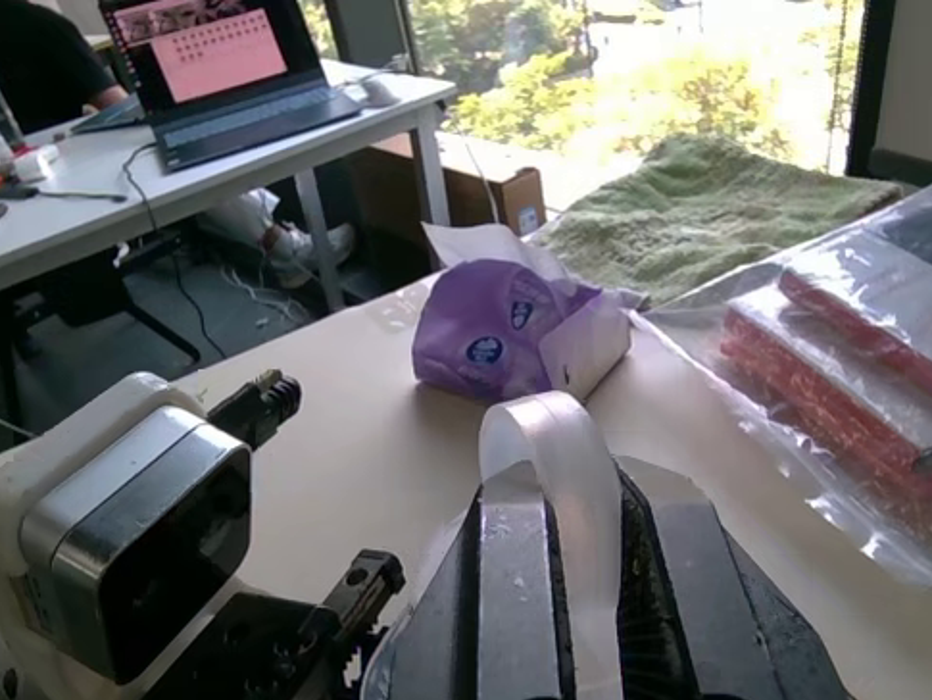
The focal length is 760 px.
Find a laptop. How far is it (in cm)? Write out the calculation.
Location: (225, 72)
Opposite edges: (134, 87), (309, 33)
Apparent size = sqrt((309 - 134)^2 + (87 - 33)^2) = 183 px
True size ≈ 32.8 cm
Depth = focal length * true size / apparent size = 760 * 32.8 / 183 = 136.2 cm
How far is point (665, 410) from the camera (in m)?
0.47
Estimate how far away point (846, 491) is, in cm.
37.0
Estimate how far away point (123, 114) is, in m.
1.52
